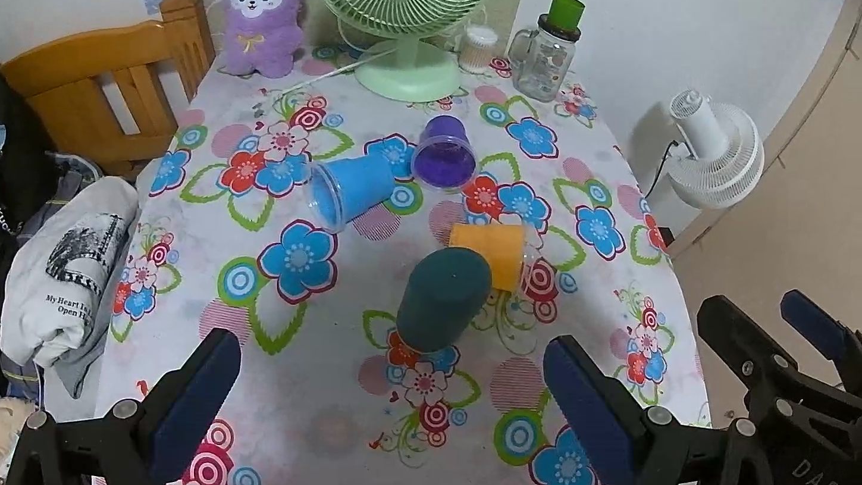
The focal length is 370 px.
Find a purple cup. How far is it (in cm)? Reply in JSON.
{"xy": [444, 159], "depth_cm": 46.1}
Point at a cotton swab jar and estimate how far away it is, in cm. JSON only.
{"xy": [480, 41], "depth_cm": 54.8}
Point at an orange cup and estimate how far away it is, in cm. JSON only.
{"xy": [500, 243], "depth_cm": 33.3}
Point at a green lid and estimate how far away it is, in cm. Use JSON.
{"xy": [566, 9], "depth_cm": 43.8}
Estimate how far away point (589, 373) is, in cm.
8.3
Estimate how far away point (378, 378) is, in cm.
31.7
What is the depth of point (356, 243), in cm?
39.5
